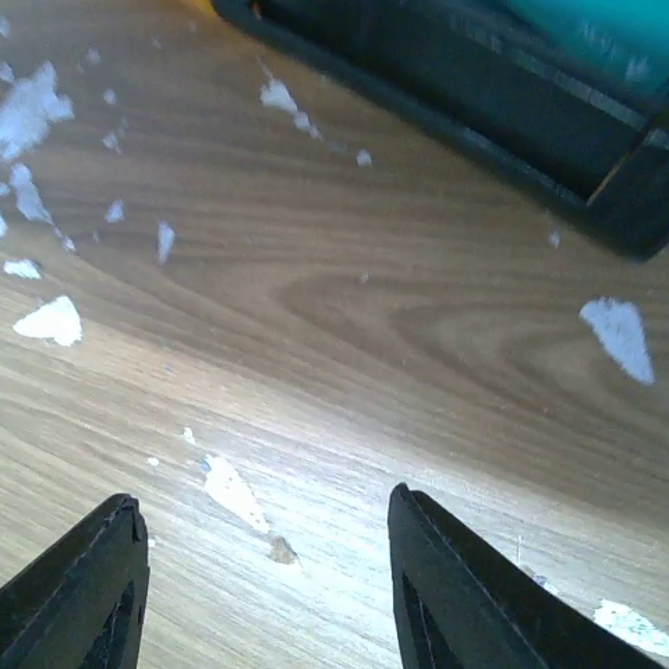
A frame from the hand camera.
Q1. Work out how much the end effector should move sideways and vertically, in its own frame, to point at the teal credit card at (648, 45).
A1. 8.1 centimeters to the right, 7.7 centimeters up

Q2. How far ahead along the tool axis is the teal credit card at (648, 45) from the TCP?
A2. 6.0 centimeters

